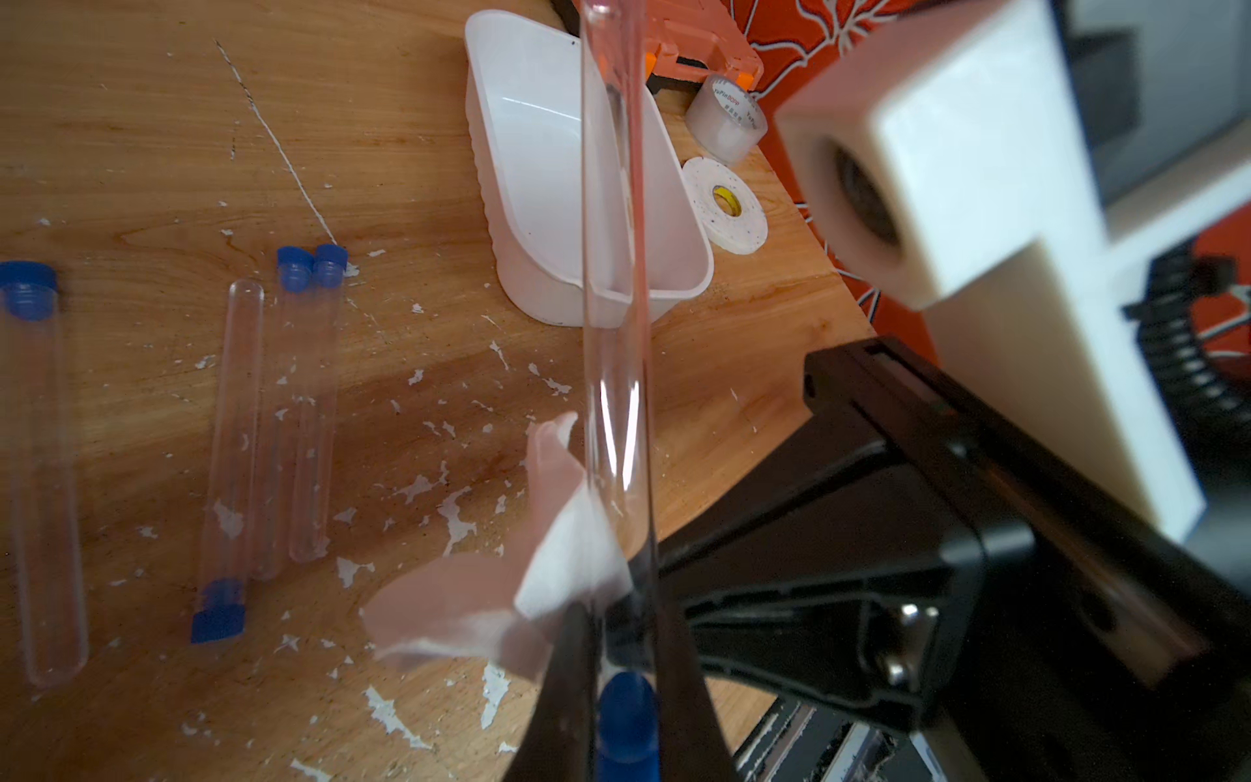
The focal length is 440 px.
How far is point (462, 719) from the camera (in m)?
0.21
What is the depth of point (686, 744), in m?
0.06
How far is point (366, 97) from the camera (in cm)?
32.6
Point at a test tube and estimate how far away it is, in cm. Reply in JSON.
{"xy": [228, 500], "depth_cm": 19.7}
